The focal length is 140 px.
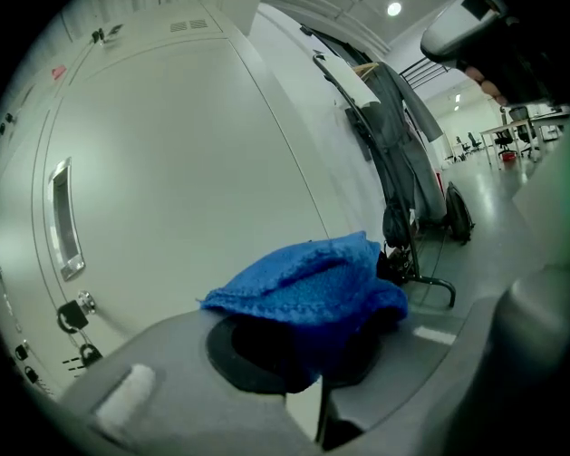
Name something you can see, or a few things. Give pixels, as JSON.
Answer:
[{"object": "door", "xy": [175, 169]}, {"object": "cloth", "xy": [306, 286]}]

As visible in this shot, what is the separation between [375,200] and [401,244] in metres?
0.435

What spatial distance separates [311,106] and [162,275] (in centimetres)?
107.3

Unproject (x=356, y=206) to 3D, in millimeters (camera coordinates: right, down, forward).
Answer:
(432, -131, 765)

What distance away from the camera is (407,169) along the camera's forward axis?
576 mm

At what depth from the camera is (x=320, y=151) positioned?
2.238 ft

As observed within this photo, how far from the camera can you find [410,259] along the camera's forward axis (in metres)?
0.689

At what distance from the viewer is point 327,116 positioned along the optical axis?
2.380ft

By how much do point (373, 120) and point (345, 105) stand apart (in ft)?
0.632

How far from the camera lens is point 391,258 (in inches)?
29.74

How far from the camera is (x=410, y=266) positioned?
0.660 meters

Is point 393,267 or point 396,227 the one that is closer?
point 396,227

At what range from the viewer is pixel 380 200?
87.3 centimetres

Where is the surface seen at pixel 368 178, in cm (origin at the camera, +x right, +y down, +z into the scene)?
(57.9, -34.6, 83.3)

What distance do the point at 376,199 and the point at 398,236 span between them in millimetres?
445

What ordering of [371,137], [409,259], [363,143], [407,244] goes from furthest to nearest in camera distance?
[363,143] → [409,259] → [407,244] → [371,137]

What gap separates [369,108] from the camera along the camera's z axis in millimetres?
558
